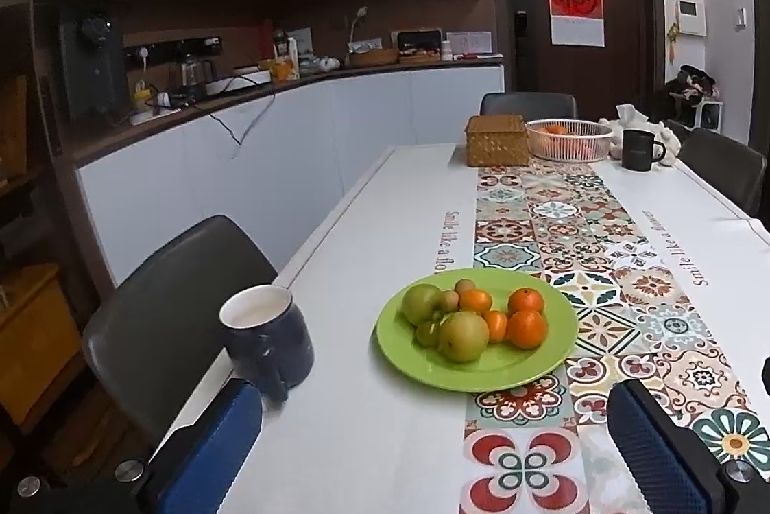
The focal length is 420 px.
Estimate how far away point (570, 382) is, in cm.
38.5
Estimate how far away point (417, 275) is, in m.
0.592
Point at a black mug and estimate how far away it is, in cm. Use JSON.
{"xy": [640, 150], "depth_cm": 95.4}
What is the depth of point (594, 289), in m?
0.526
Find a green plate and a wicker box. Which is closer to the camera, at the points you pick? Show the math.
Green plate: pixel (542, 359), depth: about 39.6 cm
Wicker box: pixel (498, 141), depth: about 102.0 cm
Compare the depths: 39.6 < 102.0
Answer: green plate
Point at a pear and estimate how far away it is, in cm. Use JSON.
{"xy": [463, 337], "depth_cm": 40.3}
